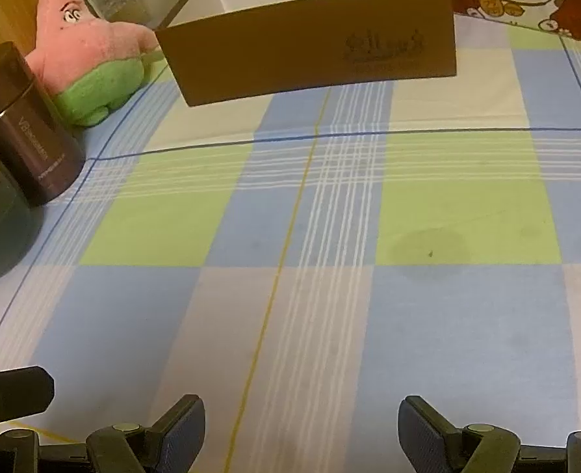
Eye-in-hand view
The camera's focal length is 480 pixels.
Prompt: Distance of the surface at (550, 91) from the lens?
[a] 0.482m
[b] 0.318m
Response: a

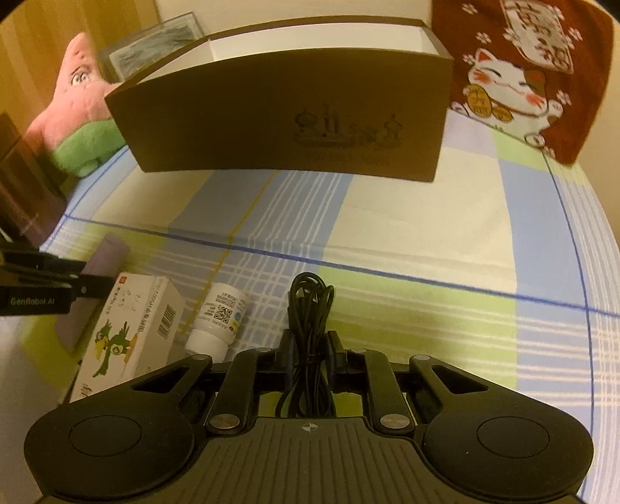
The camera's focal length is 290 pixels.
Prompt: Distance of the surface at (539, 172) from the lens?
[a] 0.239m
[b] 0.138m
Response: a

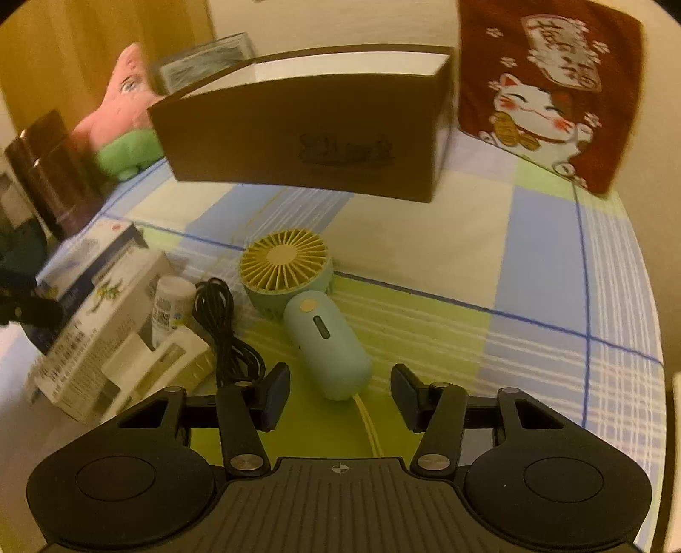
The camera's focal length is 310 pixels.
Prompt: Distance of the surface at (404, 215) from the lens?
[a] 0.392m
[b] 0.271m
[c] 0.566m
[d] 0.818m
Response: b

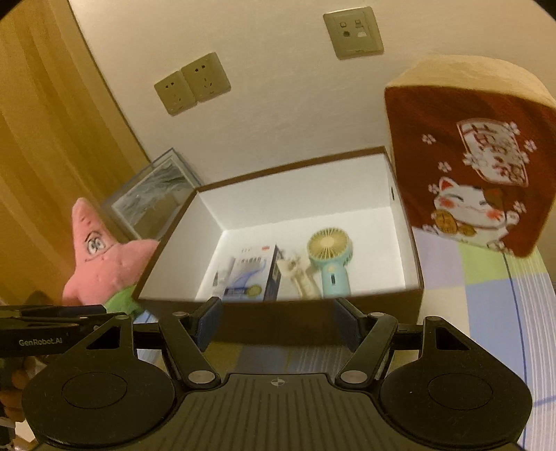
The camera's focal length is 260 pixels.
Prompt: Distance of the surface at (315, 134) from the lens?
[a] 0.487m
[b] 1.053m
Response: a

